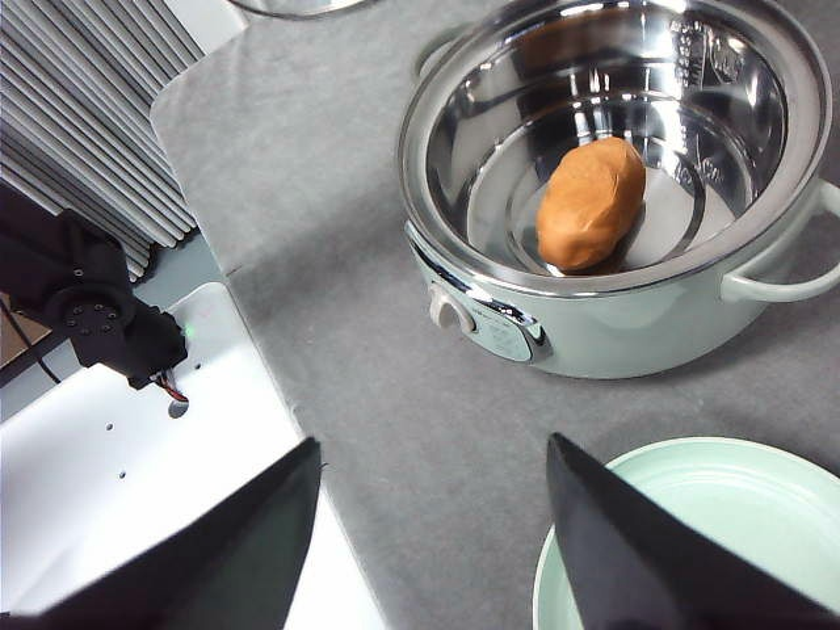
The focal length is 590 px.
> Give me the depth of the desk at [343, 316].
50 cm.
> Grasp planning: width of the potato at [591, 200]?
6 cm.
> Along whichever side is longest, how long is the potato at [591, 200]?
9 cm.
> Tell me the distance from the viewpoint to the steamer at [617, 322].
32 cm.
